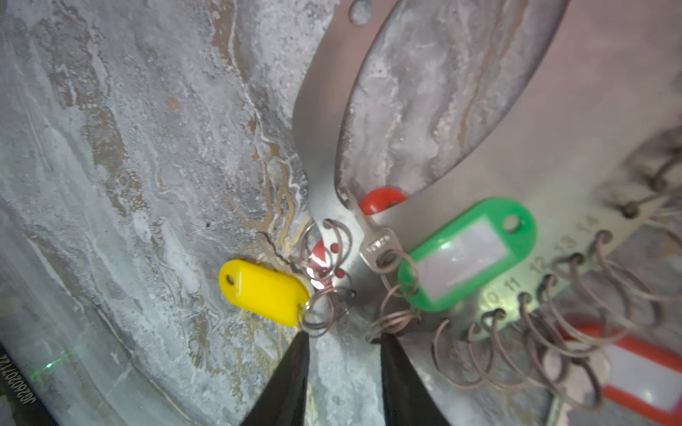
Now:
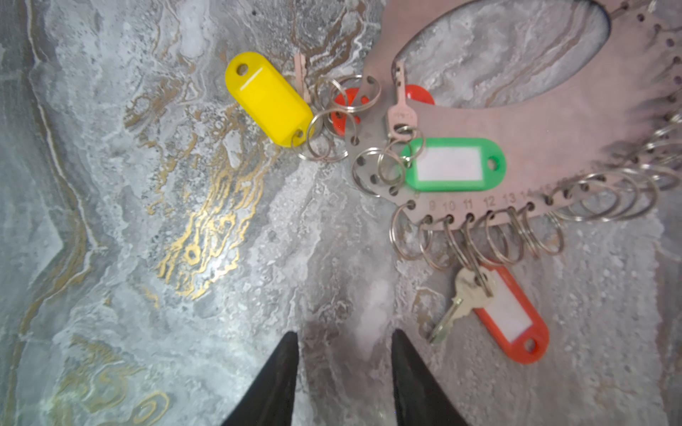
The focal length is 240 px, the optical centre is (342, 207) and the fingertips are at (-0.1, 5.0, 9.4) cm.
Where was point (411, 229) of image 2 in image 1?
[459, 347]
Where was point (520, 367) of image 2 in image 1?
out of view
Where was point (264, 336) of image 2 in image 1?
out of view
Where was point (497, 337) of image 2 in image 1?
[645, 411]
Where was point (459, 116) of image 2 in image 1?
[439, 191]
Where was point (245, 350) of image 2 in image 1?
out of view
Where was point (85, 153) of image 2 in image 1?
[189, 398]
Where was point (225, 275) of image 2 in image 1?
out of view
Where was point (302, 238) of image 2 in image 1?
[361, 390]
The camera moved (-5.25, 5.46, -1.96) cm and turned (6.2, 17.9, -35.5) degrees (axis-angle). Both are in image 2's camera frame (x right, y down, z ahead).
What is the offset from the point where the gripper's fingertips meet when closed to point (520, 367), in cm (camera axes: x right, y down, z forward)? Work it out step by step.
Match in image 1: out of view, so can't triangulate
Estimated depth ≈ 10.8 cm
Right of the camera ≈ 8.0 cm
Down from the camera ≈ 6.8 cm
Offset = (right, down, depth) - fingertips = (8.0, 6.8, 10.8) - (-0.1, 5.0, 9.4) = (8.1, 1.8, 1.4) cm
Between the fingers? no
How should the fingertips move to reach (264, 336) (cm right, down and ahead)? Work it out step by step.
Match in image 1: out of view, so can't triangulate
Estimated depth ≈ 10.5 cm
Right of the camera ≈ -3.4 cm
Down from the camera ≈ 5.3 cm
Offset = (right, down, depth) - fingertips = (-3.4, 5.3, 10.5) - (-0.1, 5.0, 9.4) = (-3.3, 0.3, 1.1) cm
Between the fingers? maybe
